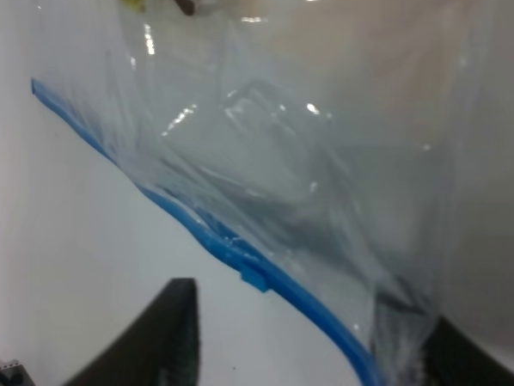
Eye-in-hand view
How far is the strip located at (208,231) from the end of the gripper fingers?
84mm

